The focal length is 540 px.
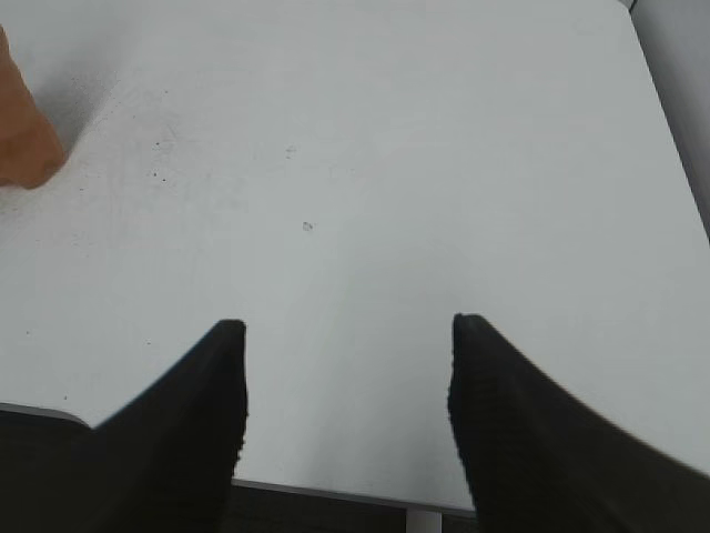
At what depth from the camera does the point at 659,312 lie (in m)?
0.394

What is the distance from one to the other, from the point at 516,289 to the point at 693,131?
28.0 cm

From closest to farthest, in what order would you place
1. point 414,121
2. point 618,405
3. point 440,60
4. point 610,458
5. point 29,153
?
point 610,458 → point 618,405 → point 29,153 → point 414,121 → point 440,60

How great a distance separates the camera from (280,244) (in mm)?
407

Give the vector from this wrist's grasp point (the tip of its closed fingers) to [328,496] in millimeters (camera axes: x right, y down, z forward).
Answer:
(-15, 117, 191)

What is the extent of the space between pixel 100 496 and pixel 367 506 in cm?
29.7

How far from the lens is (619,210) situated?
1.478ft

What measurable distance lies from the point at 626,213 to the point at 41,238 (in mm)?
451

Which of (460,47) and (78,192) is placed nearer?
(78,192)

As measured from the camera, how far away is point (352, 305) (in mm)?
380

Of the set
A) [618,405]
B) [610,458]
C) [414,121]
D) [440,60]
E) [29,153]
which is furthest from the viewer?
[440,60]

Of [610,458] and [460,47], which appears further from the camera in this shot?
[460,47]

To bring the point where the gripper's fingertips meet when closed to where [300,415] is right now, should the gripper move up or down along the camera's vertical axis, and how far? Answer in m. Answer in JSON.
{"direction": "down", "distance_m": 0.078}

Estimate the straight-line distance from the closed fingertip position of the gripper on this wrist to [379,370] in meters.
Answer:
0.239

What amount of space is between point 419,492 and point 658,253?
0.265 metres

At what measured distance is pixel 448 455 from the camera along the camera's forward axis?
324mm

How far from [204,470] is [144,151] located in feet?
1.355

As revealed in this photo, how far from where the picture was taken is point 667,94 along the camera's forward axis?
0.572 meters

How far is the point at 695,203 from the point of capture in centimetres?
46.1

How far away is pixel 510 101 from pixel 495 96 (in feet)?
0.052

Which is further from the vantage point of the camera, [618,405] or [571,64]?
[571,64]

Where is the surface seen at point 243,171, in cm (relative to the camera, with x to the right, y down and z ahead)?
(-9.4, -6.2, 44.9)

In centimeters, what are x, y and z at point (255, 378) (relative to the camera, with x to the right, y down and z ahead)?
(-6.4, 8.3, 34.5)

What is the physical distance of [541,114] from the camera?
20.37 inches

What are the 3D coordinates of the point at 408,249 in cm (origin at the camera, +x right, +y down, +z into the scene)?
(3.9, 0.2, 41.3)

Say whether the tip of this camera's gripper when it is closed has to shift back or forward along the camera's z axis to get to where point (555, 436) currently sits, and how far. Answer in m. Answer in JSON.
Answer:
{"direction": "back", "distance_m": 0.047}

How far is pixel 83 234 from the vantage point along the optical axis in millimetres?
401
